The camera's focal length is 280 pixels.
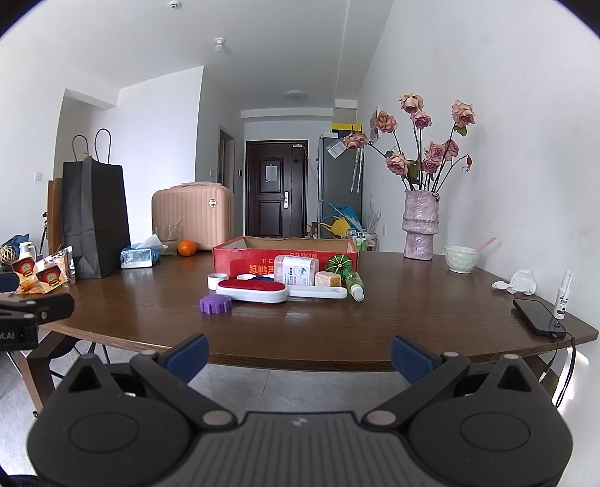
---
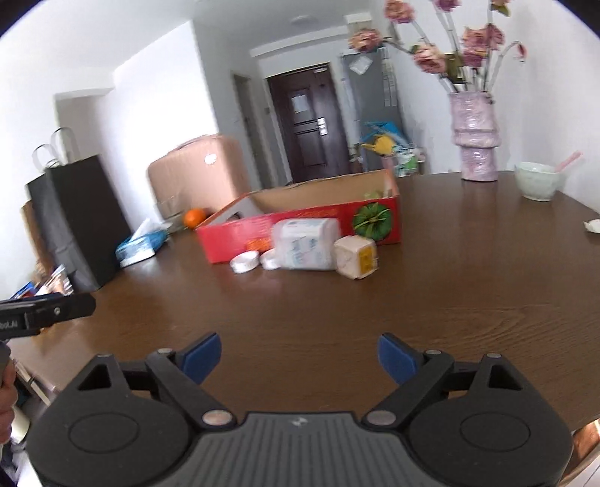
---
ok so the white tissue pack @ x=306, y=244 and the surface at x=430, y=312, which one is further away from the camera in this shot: The white tissue pack @ x=306, y=244.
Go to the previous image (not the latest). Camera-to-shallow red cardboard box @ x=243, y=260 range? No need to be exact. Approximately 60 cm.
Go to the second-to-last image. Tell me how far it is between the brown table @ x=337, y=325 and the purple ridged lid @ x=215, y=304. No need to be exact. About 19 cm.
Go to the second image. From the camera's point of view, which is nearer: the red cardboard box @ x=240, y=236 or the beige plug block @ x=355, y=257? Looks like the beige plug block.
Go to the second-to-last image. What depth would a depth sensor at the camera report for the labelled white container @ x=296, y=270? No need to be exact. It's about 54 cm away.
